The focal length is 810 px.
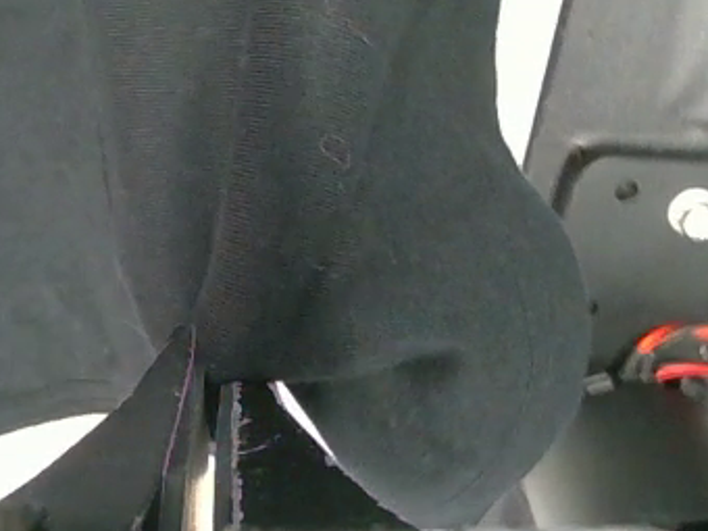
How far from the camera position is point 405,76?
0.517 feet

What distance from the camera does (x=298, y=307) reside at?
13.8 cm

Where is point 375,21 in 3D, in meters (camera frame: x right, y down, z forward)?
(0.004, -0.046, 0.150)

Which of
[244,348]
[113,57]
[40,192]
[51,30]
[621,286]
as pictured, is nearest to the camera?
[244,348]

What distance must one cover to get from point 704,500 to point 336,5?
0.159 metres

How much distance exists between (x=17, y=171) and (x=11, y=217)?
0.050 feet

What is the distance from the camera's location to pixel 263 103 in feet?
0.464

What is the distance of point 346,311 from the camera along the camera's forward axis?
0.142 metres

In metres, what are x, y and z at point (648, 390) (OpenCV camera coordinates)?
(0.085, 0.036, 0.250)

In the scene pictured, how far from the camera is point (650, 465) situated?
8.98 inches

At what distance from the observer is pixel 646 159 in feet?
0.755

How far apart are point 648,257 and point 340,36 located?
0.142 meters

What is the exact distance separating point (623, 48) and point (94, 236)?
0.497ft

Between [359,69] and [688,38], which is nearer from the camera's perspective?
[359,69]

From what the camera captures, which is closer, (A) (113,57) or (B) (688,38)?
(A) (113,57)

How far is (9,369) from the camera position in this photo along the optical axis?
253mm

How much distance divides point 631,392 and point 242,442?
18.3 centimetres

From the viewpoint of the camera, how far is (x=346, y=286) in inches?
5.63

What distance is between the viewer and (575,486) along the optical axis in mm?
237

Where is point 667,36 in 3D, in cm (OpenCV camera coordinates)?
(7.9, -5.8, 21.1)

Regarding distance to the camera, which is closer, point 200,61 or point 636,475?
point 200,61

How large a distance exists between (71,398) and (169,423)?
180 mm

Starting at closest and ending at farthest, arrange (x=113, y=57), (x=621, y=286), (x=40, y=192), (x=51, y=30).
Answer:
(x=113, y=57)
(x=51, y=30)
(x=40, y=192)
(x=621, y=286)
